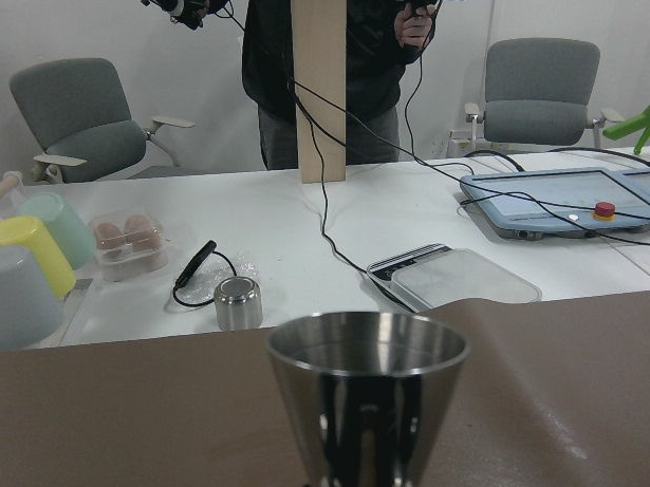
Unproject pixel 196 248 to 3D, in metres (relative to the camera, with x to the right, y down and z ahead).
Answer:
(-0.211, 0.009, 0.804)

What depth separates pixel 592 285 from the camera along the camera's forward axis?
0.690 m

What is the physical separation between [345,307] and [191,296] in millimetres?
210

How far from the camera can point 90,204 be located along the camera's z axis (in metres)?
0.963

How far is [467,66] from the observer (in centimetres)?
229.7

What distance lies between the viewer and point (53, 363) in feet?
1.358

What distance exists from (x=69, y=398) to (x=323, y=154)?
2.394ft

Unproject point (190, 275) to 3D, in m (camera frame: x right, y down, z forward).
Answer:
(-0.185, 0.044, 0.676)

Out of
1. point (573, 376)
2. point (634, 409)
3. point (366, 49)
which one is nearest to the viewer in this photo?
point (634, 409)

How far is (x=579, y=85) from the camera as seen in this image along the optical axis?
6.766 feet

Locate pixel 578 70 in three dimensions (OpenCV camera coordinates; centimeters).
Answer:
(104.4, -71.4, 203.5)

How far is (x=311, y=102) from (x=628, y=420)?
2.530 feet

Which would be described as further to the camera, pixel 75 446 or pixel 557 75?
pixel 557 75

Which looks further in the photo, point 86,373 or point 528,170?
point 528,170

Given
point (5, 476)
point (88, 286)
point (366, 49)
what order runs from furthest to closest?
point (366, 49) > point (88, 286) > point (5, 476)

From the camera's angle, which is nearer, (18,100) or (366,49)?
(366,49)

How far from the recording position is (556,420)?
35.6cm

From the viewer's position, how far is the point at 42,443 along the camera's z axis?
344 millimetres

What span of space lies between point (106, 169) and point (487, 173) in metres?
1.407

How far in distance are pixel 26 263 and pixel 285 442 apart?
1.015ft

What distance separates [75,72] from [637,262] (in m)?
1.823

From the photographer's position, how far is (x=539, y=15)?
224.0 centimetres

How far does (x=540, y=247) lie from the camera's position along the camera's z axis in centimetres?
78.6
